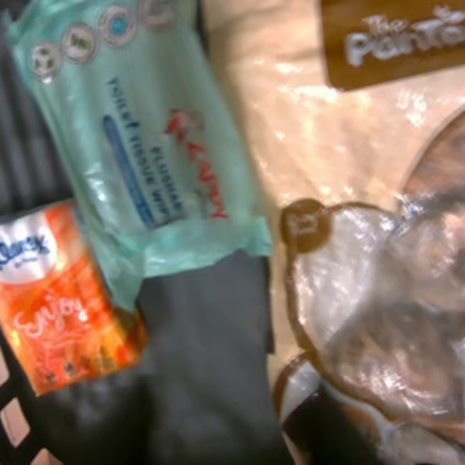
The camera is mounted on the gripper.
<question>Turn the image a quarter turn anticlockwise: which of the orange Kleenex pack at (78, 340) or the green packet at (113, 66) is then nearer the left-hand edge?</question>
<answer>the green packet</answer>
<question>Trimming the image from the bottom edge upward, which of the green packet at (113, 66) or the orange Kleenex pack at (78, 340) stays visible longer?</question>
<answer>the green packet</answer>
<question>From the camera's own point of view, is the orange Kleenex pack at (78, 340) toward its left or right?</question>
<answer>left</answer>
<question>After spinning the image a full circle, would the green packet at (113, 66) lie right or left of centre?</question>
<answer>left</answer>
